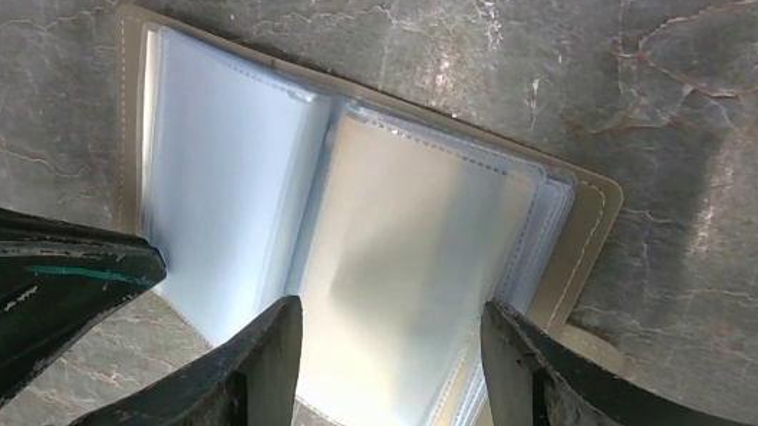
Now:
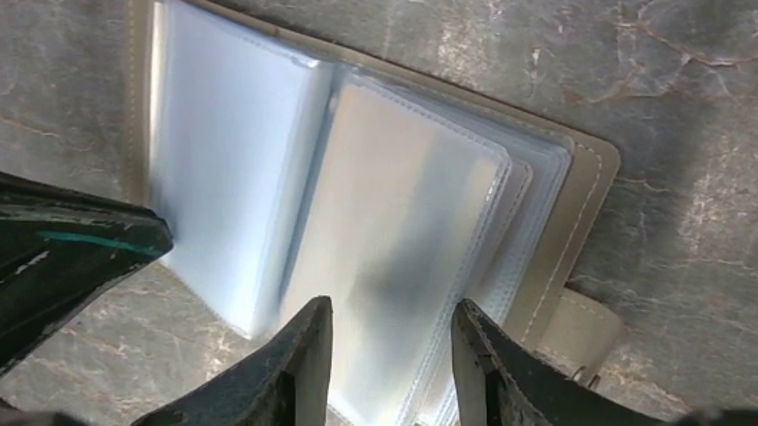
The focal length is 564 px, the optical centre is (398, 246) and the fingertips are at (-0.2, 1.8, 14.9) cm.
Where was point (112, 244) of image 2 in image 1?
[104, 276]
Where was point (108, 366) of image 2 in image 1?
[100, 394]
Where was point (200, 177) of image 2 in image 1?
[193, 206]
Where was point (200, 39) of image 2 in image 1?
[193, 69]
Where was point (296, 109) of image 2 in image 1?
[293, 141]
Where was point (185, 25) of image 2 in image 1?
[178, 54]
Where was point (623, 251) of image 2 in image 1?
[627, 282]
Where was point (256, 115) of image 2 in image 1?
[251, 146]
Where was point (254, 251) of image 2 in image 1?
[250, 282]
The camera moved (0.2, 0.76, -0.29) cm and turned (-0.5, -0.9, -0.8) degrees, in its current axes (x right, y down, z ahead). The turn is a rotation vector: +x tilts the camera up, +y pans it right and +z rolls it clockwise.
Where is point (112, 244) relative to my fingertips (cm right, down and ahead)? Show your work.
Match in image 1: (104, 276)
Lens distortion: small
Without the rotation = (104, 276) rotated by (0.5, 0.9, 0.8) degrees = (115, 267)
Parallax in y = 267 - 244 = 23 px
Pixels from centre = 267 - 246 = 21 px
Depth = (focal length * move down - pixels from centre * move ahead) / parallax = (564 * 0.76 - 21 * (-0.29)) / 23 = (428.64 - (-6.09)) / 23 = 434.73 / 23 = 18.9 cm
Right of the camera = (x - centre x) * depth / focal length = (112 - 398) * 18.9 / 564 = -9.6 cm
Down from the camera = (y - centre y) * depth / focal length = (244 - 246) * 18.9 / 564 = -0.1 cm
Offset = (right, down, depth) - fingertips = (-9.6, -0.1, 18.9) - (-0.2, 1.8, 14.9) = (-9.4, -1.9, 4.0) cm
Between the fingers? no
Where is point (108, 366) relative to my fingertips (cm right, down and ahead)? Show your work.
Match in image 1: (100, 394)
Lens distortion: small
Without the rotation = (100, 394) rotated by (0.5, 0.9, 0.8) degrees = (110, 384)
Parallax in y = 384 - 366 = 18 px
Pixels from centre = 384 - 246 = 138 px
Depth = (focal length * move down - pixels from centre * move ahead) / parallax = (564 * 0.76 - 138 * (-0.29)) / 18 = (428.64 - (-40.02)) / 18 = 468.66 / 18 = 26.0 cm
Right of the camera = (x - centre x) * depth / focal length = (108 - 398) * 26.0 / 564 = -13.4 cm
Down from the camera = (y - centre y) * depth / focal length = (366 - 246) * 26.0 / 564 = 5.5 cm
Offset = (right, down, depth) - fingertips = (-13.4, 5.5, 26.0) - (-0.2, 1.8, 14.9) = (-13.2, 3.7, 11.1) cm
Between the fingers? no
